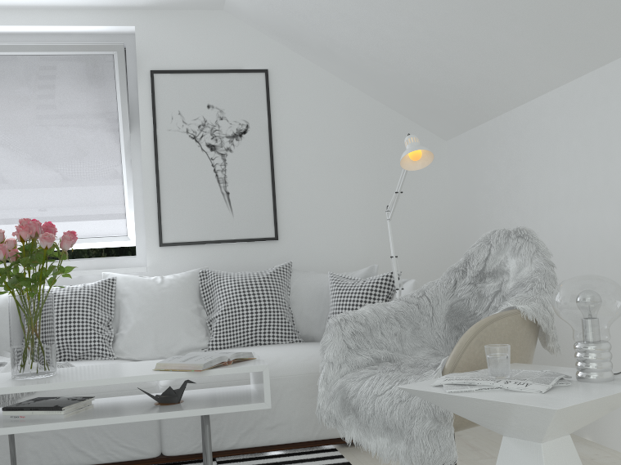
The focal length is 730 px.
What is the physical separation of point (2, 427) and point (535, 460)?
1744 mm

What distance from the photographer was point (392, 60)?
400cm

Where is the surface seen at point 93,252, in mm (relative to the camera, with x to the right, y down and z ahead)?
(-2542, 230, 8476)

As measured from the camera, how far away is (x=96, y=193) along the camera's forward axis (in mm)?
4639

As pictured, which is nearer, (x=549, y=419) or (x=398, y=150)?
(x=549, y=419)

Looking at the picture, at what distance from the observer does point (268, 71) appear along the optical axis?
453 centimetres

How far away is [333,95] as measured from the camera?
461 centimetres

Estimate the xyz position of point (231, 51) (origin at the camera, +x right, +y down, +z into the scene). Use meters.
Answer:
(-0.49, -1.12, 4.50)

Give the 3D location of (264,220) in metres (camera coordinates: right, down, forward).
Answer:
(-0.28, -0.08, 4.47)

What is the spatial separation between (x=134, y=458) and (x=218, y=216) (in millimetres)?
1640

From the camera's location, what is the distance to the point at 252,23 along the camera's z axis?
447 cm

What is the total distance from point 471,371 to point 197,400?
116 centimetres

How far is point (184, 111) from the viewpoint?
174 inches

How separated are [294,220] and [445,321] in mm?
1801

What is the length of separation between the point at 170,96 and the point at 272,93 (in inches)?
24.8

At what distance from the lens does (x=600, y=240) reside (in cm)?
313

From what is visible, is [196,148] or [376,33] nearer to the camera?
[376,33]

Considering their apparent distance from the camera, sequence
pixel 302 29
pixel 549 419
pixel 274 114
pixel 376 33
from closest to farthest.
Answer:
1. pixel 549 419
2. pixel 376 33
3. pixel 302 29
4. pixel 274 114

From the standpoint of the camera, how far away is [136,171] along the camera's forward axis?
4.47m

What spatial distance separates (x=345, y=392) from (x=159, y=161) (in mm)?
2323

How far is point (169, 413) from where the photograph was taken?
2580 millimetres

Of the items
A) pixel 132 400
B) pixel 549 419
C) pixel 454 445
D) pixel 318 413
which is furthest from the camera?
pixel 132 400

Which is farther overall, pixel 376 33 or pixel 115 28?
pixel 115 28
